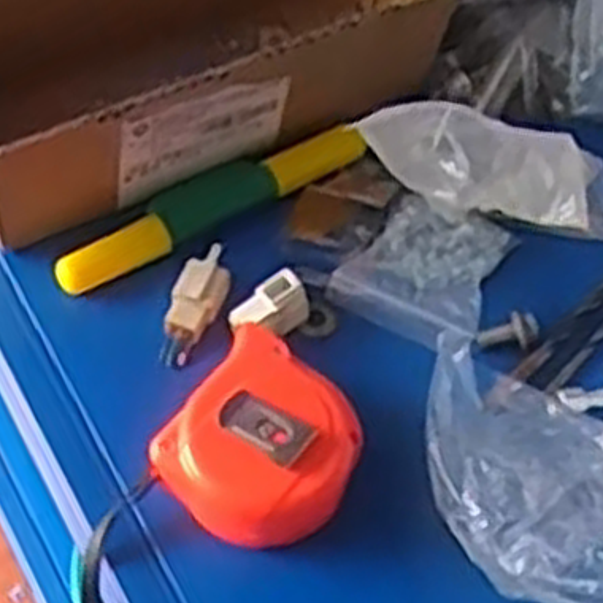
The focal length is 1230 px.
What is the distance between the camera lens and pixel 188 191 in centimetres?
52.2

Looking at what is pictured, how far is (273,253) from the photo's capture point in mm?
511

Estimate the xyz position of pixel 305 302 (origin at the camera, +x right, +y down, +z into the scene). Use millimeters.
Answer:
(1, 1, 489)

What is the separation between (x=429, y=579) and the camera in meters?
0.44

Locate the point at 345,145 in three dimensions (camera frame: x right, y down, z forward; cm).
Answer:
(1.8, -6.6, 53.6)

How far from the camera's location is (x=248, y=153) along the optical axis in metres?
0.53

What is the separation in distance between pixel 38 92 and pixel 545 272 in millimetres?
229

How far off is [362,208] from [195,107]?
0.09m

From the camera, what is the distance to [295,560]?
1.450ft

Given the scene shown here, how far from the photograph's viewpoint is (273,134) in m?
0.53

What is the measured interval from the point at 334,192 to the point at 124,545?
6.96 inches

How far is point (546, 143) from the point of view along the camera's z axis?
0.43m

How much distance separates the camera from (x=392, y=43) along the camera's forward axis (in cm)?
51.5

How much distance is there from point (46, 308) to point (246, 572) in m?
0.14

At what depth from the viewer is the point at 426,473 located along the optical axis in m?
0.45

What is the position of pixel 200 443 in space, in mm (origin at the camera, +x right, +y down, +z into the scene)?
(-36, 50, 434)

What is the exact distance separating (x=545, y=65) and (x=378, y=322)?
0.14 metres
